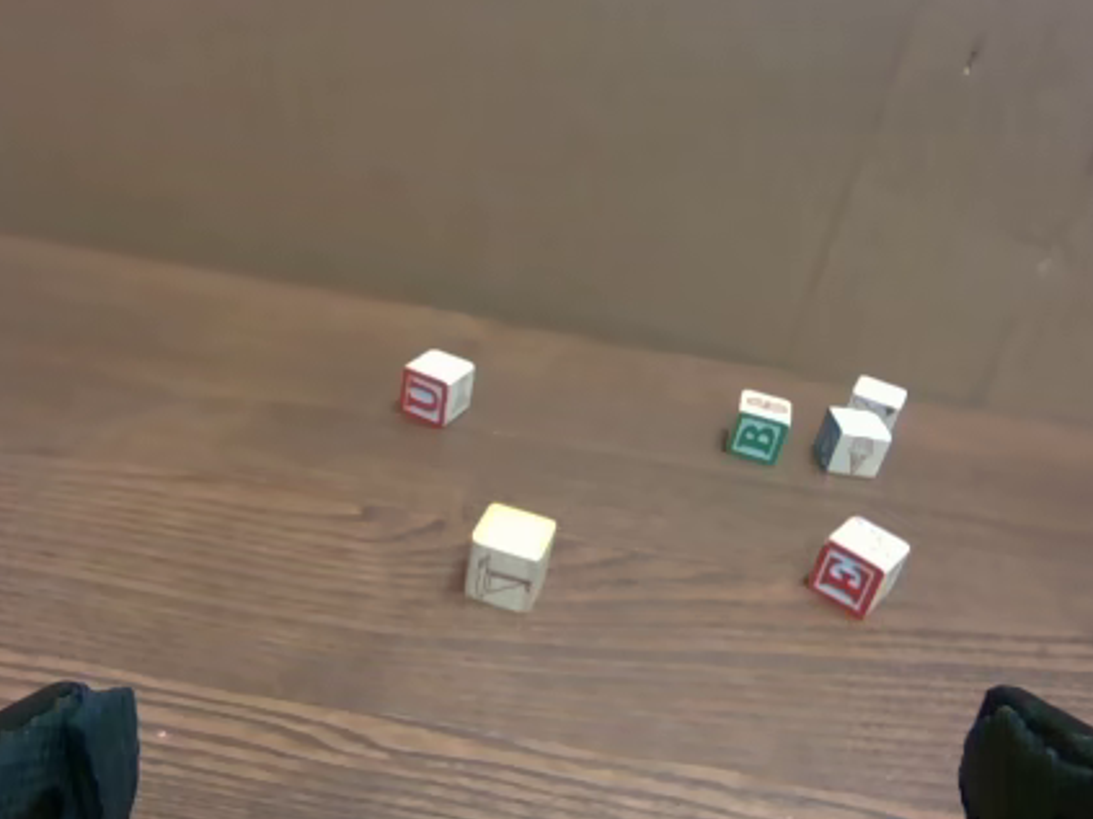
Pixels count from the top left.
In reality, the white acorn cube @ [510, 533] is 3.2 cm wide.
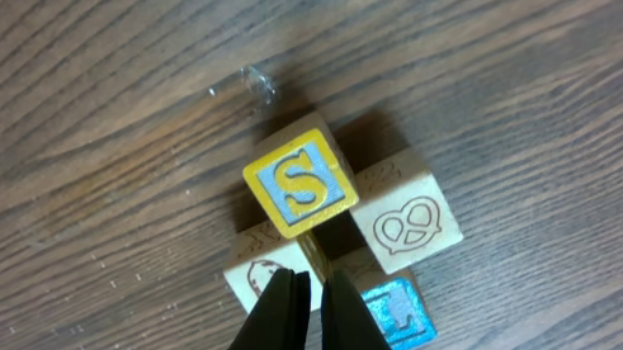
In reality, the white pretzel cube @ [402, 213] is 3.0 cm wide.
